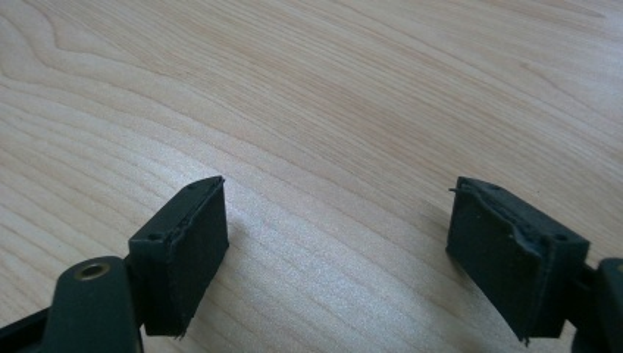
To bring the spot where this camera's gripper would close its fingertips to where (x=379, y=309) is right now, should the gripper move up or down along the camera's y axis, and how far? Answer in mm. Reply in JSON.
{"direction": "down", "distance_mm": 33}

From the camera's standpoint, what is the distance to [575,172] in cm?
11.5

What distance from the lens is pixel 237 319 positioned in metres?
0.09

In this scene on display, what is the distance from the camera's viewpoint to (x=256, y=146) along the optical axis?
12.2cm

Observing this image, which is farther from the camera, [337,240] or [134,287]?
[337,240]

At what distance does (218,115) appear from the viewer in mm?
130

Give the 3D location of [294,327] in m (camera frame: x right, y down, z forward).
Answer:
(-0.005, 0.044, 0.092)

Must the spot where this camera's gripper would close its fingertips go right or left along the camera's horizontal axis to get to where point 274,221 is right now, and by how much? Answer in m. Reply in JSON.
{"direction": "left", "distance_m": 0.021}

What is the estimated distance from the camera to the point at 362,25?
157mm

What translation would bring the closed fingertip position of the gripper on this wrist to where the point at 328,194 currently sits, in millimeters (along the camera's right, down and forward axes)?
(-3, 0, 0)

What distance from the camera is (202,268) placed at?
0.07 m

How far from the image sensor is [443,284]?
0.319 ft

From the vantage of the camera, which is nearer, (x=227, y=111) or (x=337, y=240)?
(x=337, y=240)

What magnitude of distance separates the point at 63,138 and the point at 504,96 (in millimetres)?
180

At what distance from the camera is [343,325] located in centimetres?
9.2

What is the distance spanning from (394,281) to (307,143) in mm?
58

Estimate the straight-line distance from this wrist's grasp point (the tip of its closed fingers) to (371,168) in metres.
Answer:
0.02

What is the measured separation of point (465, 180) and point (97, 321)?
0.08 m

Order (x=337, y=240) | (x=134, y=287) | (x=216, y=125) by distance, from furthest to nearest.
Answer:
(x=216, y=125), (x=337, y=240), (x=134, y=287)

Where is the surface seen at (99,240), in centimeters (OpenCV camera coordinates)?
(-7.0, 2.1, 10.4)

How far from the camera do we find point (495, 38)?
5.97 inches

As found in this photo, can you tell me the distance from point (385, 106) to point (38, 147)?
0.450 ft

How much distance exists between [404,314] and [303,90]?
9.3 centimetres

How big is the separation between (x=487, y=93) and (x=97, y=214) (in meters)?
0.16

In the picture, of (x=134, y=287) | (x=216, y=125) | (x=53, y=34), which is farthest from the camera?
(x=53, y=34)

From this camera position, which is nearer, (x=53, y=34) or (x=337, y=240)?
(x=337, y=240)

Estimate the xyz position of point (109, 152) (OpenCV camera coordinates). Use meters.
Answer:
(-0.077, -0.009, 0.121)
